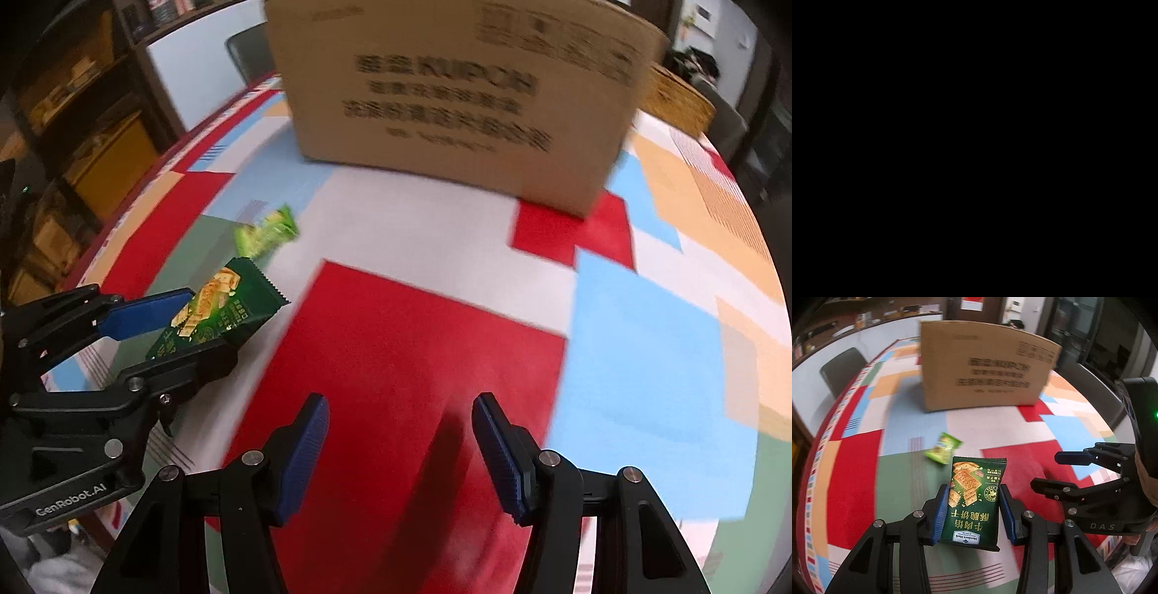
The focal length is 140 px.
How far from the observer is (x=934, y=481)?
161 mm

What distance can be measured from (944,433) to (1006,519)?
0.142 m

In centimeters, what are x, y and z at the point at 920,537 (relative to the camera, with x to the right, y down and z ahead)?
(-2.8, 4.5, 6.2)

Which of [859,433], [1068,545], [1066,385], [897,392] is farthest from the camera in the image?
[1066,385]

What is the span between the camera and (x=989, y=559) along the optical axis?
0.115 meters

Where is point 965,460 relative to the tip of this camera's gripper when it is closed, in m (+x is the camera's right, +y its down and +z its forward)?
(-0.007, -0.027, 0.000)

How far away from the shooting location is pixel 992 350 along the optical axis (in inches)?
6.15

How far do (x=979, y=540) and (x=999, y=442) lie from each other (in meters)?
0.144

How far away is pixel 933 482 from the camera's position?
160 mm

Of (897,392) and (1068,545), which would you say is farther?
(897,392)

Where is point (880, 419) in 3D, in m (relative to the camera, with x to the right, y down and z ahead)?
(-0.166, -0.060, 0.208)

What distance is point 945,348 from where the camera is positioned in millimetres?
140

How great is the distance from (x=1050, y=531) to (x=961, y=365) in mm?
205

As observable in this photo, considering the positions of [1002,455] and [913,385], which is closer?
[1002,455]

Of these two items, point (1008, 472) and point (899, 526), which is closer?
point (899, 526)

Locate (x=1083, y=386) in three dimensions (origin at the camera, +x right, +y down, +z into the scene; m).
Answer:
(0.546, -0.329, 0.476)

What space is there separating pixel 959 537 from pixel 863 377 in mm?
508

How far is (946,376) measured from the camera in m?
0.176

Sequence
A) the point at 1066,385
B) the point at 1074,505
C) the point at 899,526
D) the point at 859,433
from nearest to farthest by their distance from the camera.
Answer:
the point at 899,526 < the point at 1074,505 < the point at 859,433 < the point at 1066,385

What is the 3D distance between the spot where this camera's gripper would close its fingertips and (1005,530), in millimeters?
62

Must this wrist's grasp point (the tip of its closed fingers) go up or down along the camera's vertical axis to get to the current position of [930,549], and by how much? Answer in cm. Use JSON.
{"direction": "down", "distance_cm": 6.5}

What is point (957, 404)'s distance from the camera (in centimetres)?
22.5

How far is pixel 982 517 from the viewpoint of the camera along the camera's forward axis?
0.103m

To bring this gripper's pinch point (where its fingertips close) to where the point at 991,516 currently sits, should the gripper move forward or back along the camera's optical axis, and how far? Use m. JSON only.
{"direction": "back", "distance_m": 0.028}

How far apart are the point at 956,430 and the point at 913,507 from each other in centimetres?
12.5

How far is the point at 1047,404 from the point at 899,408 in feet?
1.085

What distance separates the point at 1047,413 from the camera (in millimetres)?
272
